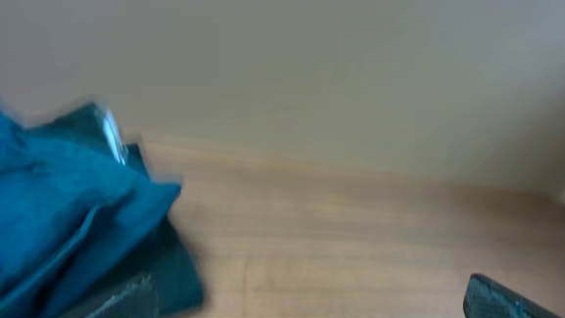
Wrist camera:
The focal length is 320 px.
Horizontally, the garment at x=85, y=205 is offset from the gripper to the left.
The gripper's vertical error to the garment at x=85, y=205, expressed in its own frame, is 7.5 cm down.
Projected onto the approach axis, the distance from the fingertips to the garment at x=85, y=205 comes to 17.0 cm.
